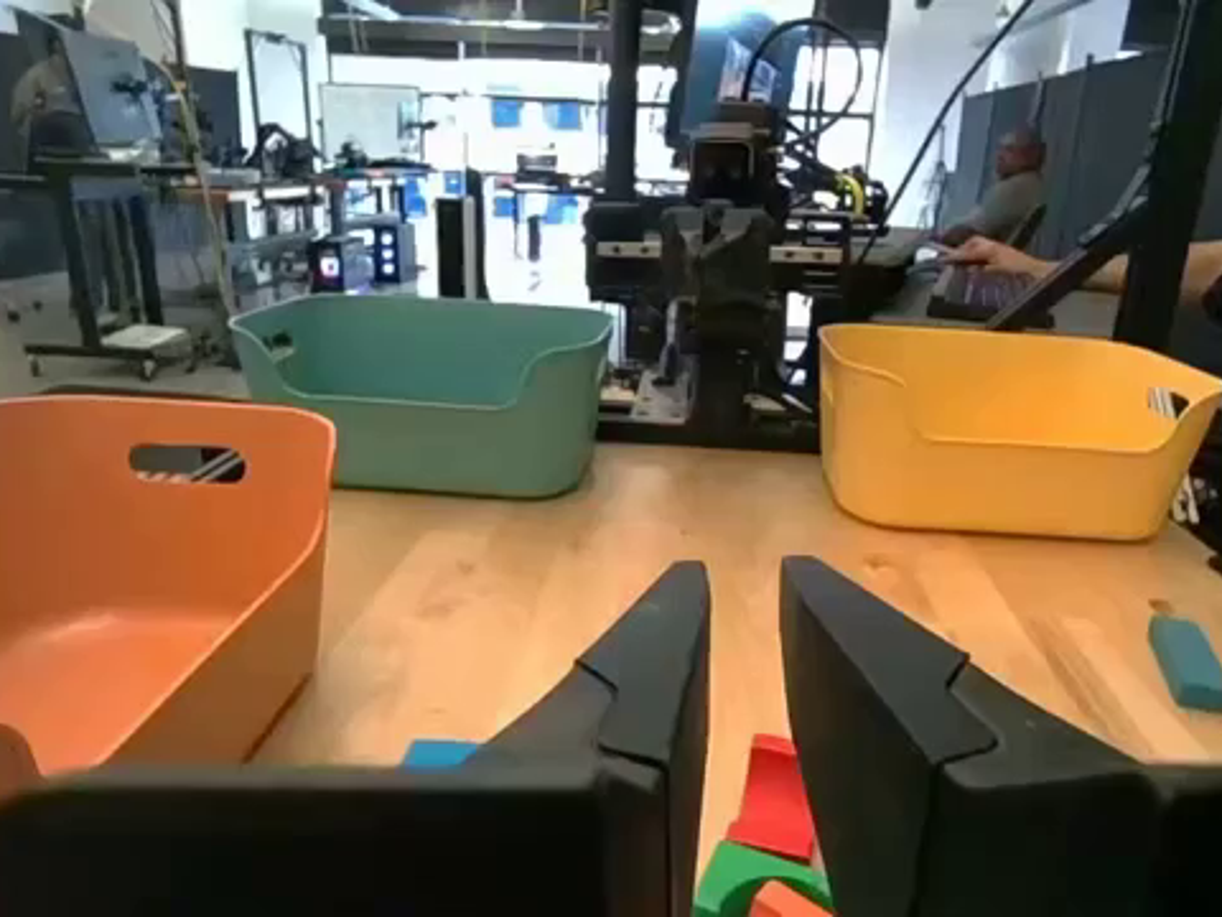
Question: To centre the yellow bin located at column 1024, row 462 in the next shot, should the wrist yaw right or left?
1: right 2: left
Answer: 1

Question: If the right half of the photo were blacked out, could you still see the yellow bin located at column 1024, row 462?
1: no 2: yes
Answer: 1

